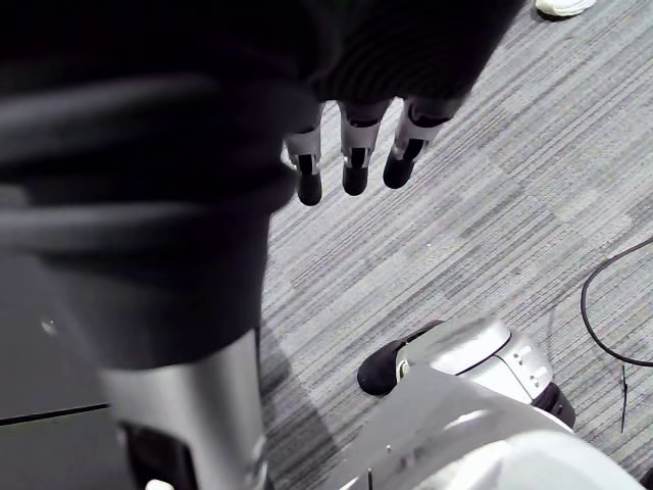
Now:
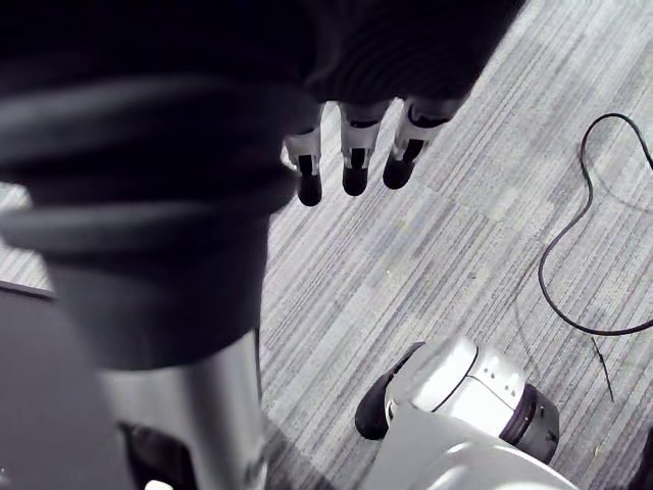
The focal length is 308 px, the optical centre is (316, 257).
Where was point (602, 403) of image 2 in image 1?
[609, 430]
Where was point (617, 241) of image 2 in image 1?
out of view
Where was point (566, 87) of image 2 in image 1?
out of view
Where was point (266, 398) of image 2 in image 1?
[280, 330]
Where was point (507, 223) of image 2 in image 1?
[574, 226]
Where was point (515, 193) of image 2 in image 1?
[594, 196]
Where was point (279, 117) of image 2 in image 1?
on the gripper
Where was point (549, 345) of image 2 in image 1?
[575, 360]
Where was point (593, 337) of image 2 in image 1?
[624, 365]
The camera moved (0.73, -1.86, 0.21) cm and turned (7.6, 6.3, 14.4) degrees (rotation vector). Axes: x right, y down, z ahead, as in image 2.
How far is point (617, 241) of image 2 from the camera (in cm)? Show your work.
In image 1: out of view, so can't triangulate
Depth by eye ~ 55.9 cm
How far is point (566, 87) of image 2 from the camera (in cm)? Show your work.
In image 1: out of view, so can't triangulate
Depth by eye ~ 66.2 cm
